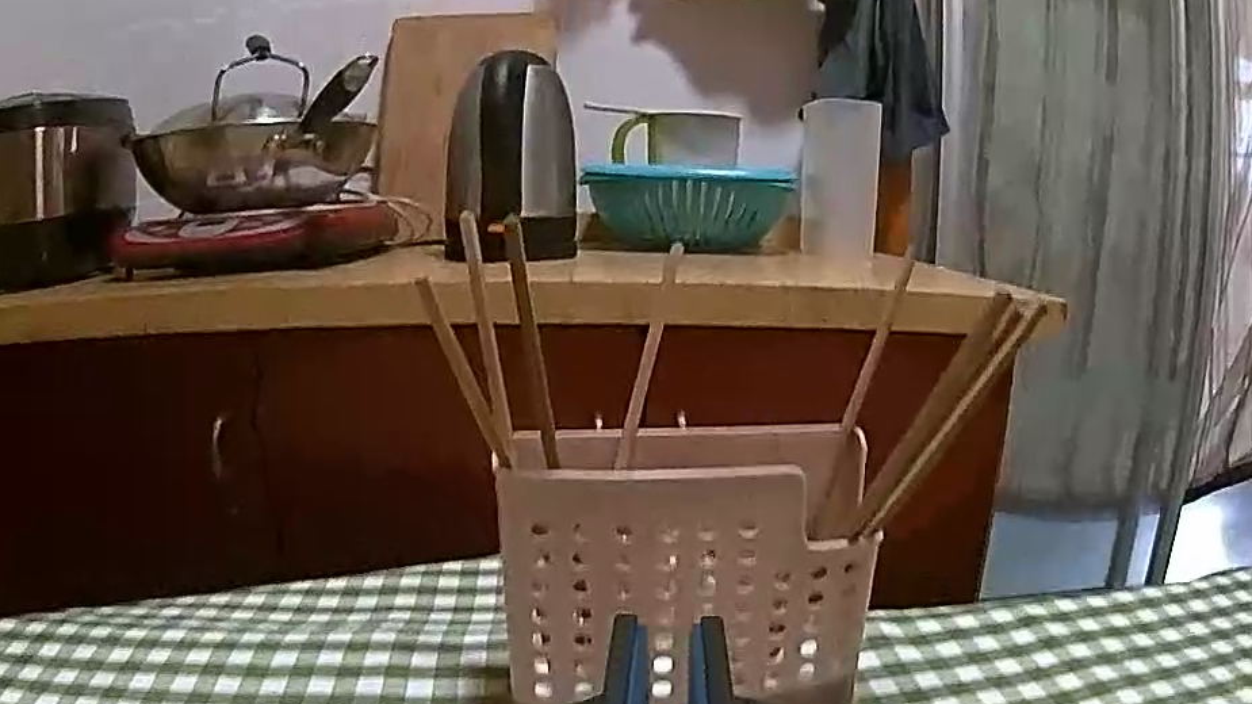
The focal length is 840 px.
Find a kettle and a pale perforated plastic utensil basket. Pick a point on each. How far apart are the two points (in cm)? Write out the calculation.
Kettle: at (508, 153), depth ≈ 80.0 cm
Pale perforated plastic utensil basket: at (704, 525), depth ≈ 36.7 cm
Gap across the image ≈ 37.1 cm
Depth gap = 80.0 − 36.7 = 43.3 cm
Straight-line distance = √(gap across the image² + depth gap²) = √(37.1² + 43.3²) = 57.0 cm
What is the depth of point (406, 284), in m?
0.675
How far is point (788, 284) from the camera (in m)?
0.709
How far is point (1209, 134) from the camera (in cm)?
140.1
